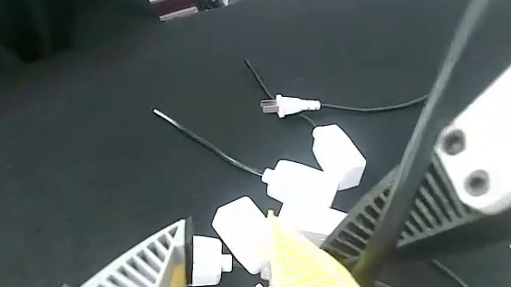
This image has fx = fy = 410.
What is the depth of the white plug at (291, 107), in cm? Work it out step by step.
Real size ≈ 4.3 cm
Edge pixels: (260, 102), (309, 110)
Apparent size = √((309 - 260)² + (110 - 102)²) = 50 px
Distance from the camera = focal length · real size / apparent size = 410 · 4.3 / 50 = 35.3 cm
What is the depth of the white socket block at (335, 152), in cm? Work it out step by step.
Real size ≈ 5.7 cm
Edge pixels: (315, 127), (359, 183)
Apparent size = √((359 - 315)² + (183 - 127)²) = 71 px
Distance from the camera = focal length · real size / apparent size = 410 · 5.7 / 71 = 32.9 cm
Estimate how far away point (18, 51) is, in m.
0.439
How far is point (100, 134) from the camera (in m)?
0.355
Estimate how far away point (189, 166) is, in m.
0.330
